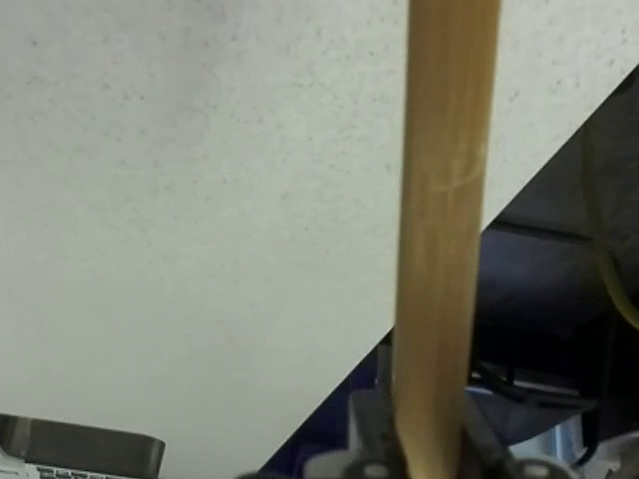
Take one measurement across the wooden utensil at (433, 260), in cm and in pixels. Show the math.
Physical size ≈ 1.4 cm
Edges: (398, 259), (478, 263)
Apparent size = sqrt((478 - 398)^2 + (263 - 259)^2) = 80 px
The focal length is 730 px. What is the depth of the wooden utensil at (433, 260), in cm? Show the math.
Distance = focal length * physical size / apparent size = 730 * 1.4 / 80 = 12.8 cm
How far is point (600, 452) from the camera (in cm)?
180.1
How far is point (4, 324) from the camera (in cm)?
61.7
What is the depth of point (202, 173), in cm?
38.6
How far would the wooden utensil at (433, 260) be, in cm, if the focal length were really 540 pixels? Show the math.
Distance = focal length * physical size / apparent size = 540 * 1.4 / 80 = 9.4 cm
